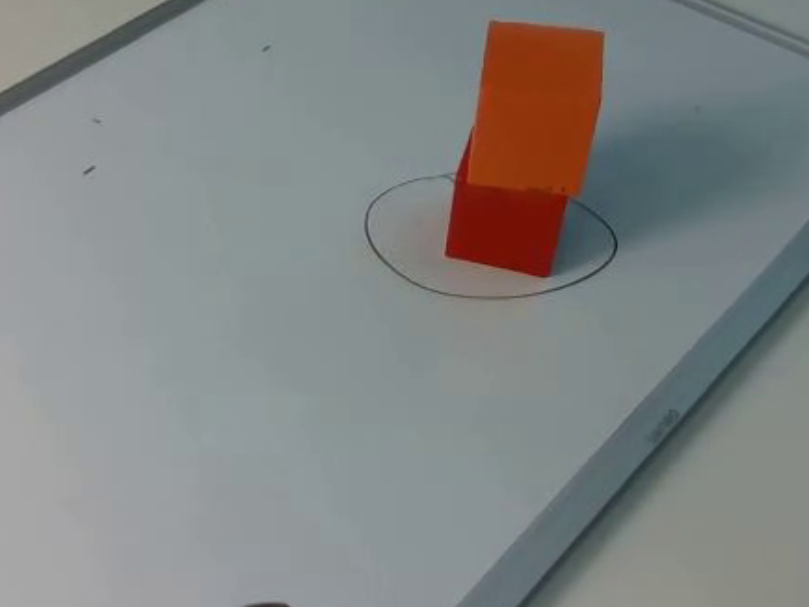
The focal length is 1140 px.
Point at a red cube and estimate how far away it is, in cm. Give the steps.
Pixel: (503, 224)
Edge pixels: (452, 201), (563, 226)
Size in pixels = sqrt((563 - 452)**2 + (226 - 201)**2) = 114 px
Physical size ~ 5.0 cm
Distance from the camera = focal length * physical size / size in pixels = 1140 * 5.0 / 114 = 50.0 cm
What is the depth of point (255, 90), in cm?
62.6
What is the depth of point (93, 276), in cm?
53.1
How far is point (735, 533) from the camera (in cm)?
44.5
